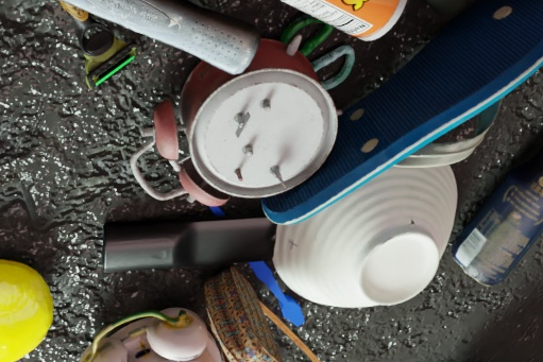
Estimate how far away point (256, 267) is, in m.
0.82
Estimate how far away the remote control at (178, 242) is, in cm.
77.9
